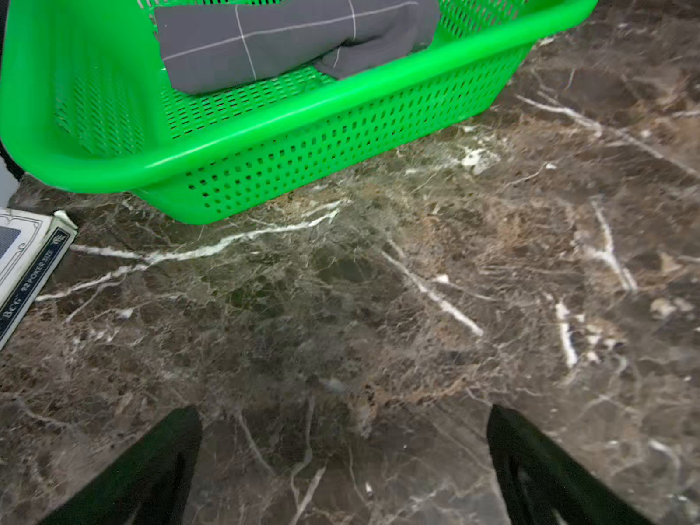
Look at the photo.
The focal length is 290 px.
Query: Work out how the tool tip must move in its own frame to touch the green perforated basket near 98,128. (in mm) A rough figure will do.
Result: left by 169 mm, up by 71 mm, forward by 152 mm
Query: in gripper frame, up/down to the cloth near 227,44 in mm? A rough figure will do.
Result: up by 126 mm
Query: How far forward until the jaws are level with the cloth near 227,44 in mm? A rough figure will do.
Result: 239 mm
